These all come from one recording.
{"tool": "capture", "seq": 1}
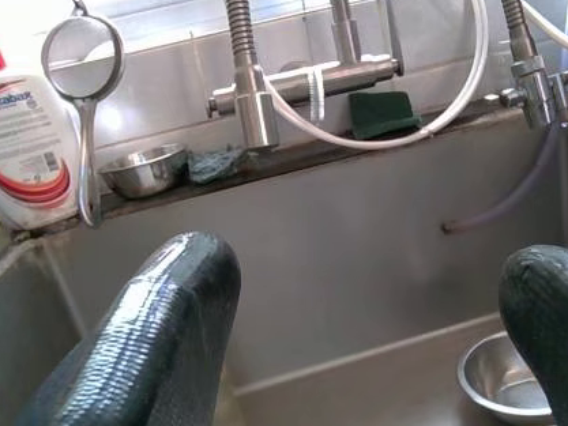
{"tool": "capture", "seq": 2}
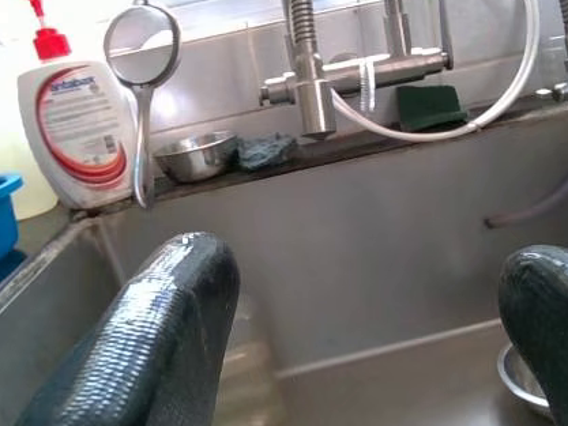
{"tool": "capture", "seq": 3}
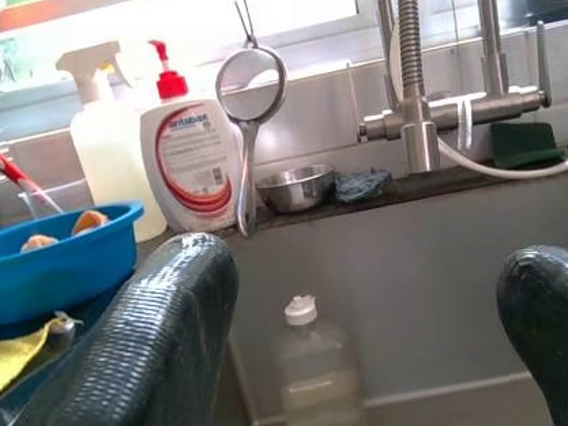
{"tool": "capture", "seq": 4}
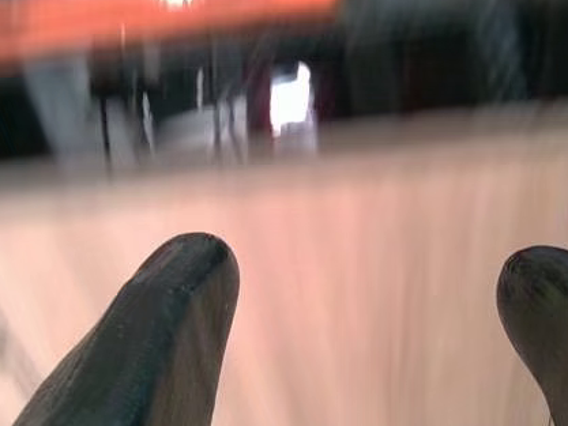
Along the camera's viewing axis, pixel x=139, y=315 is 70 millimeters out.
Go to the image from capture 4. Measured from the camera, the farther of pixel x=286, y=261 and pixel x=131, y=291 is pixel x=286, y=261.
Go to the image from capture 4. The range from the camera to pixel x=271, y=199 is 399 millimeters.
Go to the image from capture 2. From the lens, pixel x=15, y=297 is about 377 millimeters away.
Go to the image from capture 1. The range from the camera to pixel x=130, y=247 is 524 millimeters.
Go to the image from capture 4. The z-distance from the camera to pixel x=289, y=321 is 464 millimeters.
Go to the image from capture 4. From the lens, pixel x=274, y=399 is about 523 millimeters away.
